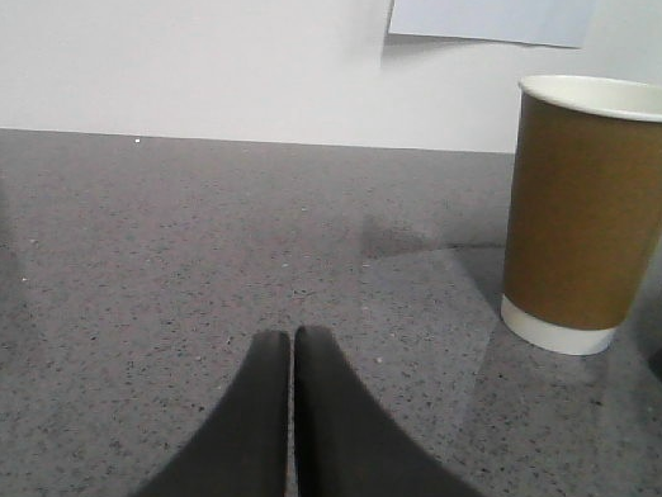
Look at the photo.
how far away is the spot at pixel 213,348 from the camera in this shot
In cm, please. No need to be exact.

Depth: 29 cm.

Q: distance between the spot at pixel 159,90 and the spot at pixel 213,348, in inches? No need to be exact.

Around 16 in.

